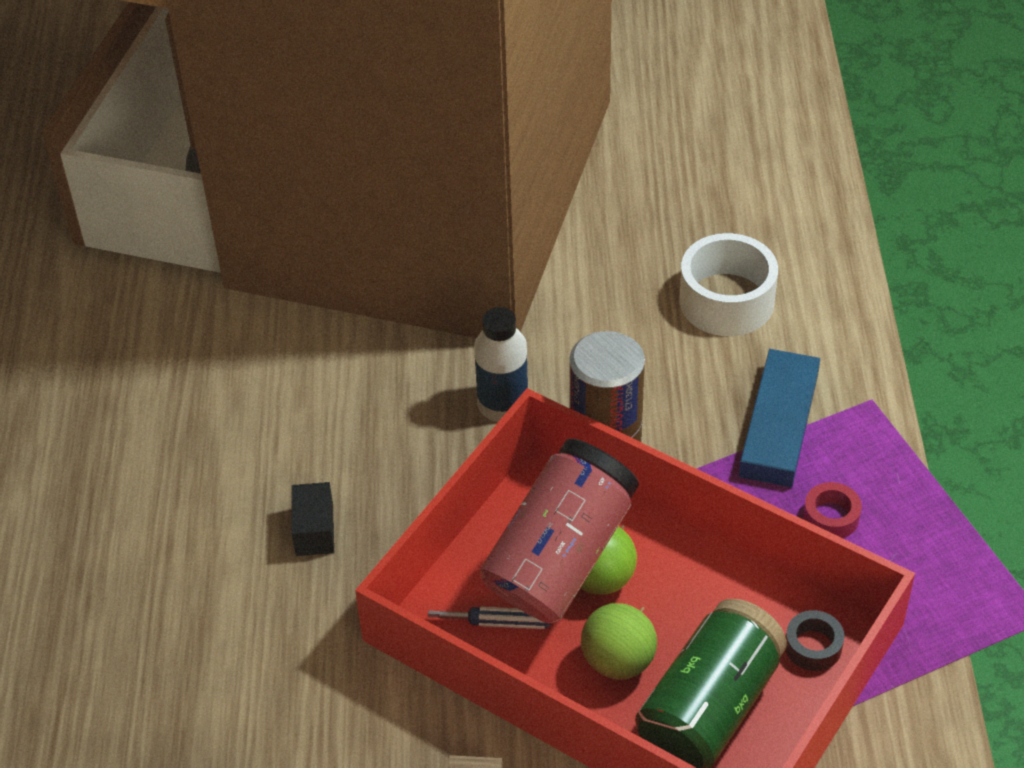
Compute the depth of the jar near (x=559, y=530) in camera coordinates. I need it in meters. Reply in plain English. Around 1.55 metres.
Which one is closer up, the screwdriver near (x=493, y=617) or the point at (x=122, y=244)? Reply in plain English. The screwdriver near (x=493, y=617) is closest.
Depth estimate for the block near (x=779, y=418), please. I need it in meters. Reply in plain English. Roughly 1.75 metres.
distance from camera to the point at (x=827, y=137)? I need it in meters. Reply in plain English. Around 2.04 metres.
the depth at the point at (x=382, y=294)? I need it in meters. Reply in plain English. It's 1.86 metres away.
